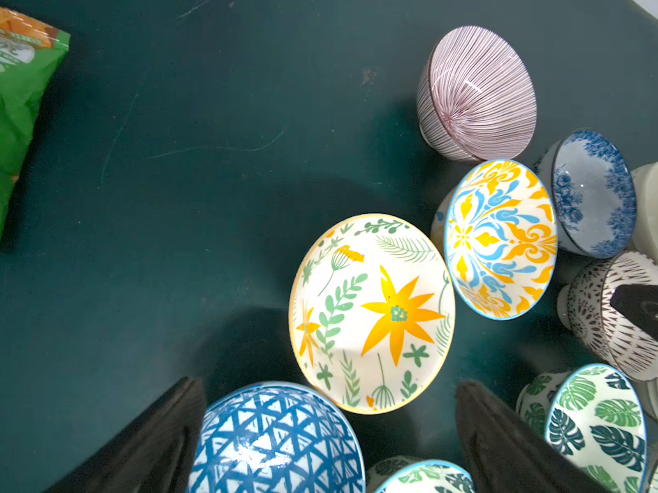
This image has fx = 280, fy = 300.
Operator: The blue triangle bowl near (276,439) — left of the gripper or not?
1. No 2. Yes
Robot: 2
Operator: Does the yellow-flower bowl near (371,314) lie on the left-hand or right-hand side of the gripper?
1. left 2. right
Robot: 2
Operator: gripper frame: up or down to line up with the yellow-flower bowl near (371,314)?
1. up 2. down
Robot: 2
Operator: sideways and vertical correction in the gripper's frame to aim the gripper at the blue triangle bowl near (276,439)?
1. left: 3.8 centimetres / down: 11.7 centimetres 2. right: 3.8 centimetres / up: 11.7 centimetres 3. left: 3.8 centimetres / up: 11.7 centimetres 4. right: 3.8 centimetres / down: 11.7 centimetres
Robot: 1
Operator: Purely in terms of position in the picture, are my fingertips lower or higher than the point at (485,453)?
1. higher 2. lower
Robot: 1
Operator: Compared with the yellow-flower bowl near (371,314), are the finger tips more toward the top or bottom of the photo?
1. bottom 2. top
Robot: 1
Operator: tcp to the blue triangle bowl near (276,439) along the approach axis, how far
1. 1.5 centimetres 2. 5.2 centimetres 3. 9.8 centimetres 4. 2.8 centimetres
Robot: 2
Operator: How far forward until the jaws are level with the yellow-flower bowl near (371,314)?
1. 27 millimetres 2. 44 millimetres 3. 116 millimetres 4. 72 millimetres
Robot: 3
